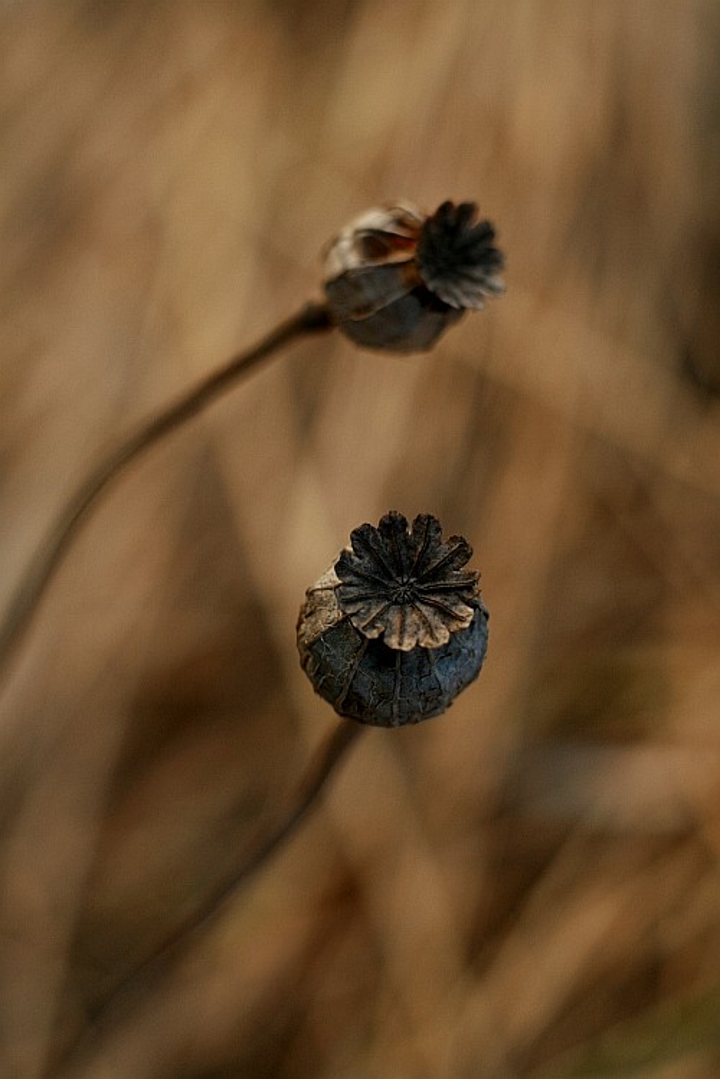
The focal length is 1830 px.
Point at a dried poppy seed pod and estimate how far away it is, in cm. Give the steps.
Location: (395, 623)
Opposite edges: (360, 721), (432, 517)
Size in the image = √((432 − 360)² + (721 − 517)²) = 216 px
Actual size ≈ 2.3 cm
Distance from the camera = focal length × actual size ÷ size in the image = 1830 × 2.3 ÷ 216 = 19.5 cm
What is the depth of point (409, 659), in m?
0.19
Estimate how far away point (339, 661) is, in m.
0.19
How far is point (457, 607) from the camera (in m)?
0.19
